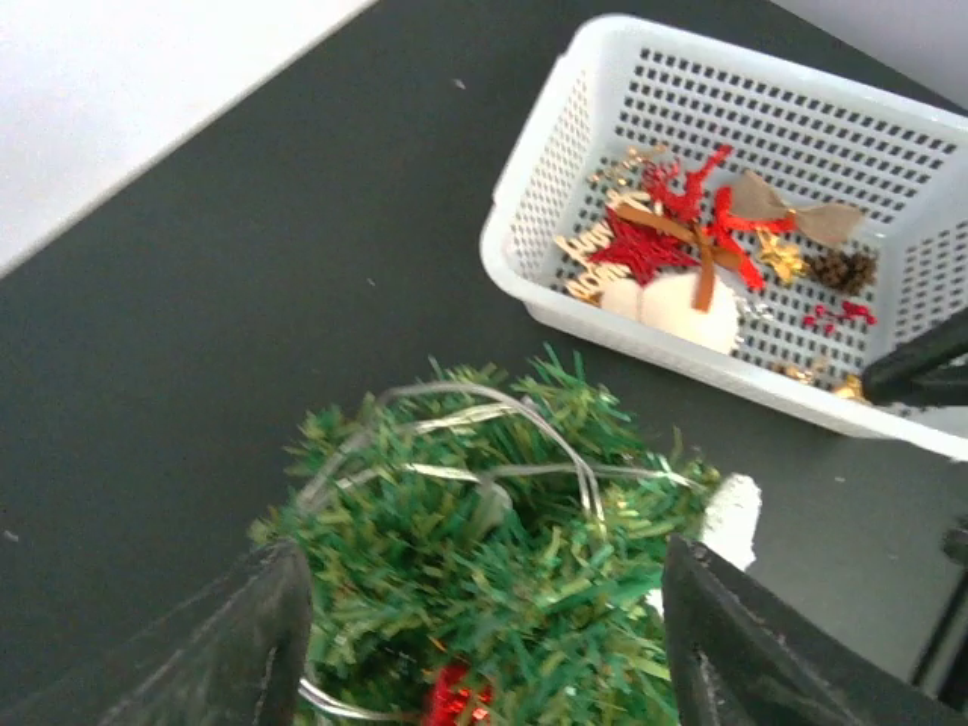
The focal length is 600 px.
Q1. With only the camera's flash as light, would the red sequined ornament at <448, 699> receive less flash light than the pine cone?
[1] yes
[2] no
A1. [2]

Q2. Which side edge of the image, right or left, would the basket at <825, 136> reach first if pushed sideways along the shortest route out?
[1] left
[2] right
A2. [2]

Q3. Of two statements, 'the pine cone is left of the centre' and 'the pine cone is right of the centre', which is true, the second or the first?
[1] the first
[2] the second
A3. [2]

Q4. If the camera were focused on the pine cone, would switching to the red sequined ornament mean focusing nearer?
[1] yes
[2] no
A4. [1]

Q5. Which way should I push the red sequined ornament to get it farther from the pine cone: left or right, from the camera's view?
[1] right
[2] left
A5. [2]

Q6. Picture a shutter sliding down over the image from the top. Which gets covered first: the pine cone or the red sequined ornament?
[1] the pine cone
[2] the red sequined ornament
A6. [1]

